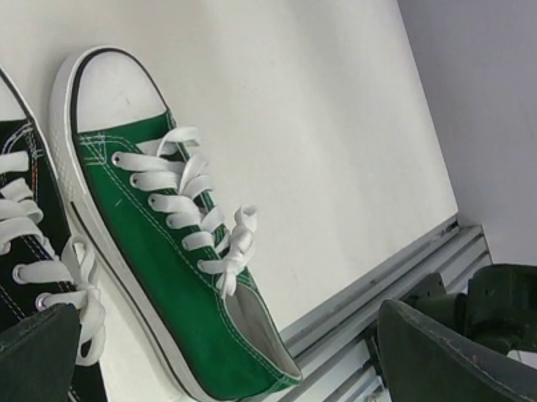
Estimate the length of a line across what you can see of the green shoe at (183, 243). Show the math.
Real size ~ 25.0 cm
Endpoints: (70, 57), (273, 391)
Size in the image = sqrt((273 - 70)**2 + (391 - 57)**2) = 391 px
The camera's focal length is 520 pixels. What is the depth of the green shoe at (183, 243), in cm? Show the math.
Depth = focal length * real size / size in the image = 520 * 25.0 / 391 = 33.2 cm
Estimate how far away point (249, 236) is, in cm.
32.3
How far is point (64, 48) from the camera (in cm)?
34.9
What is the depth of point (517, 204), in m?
0.784
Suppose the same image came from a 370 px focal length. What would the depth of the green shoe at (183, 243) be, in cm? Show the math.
Depth = focal length * real size / size in the image = 370 * 25.0 / 391 = 23.7 cm
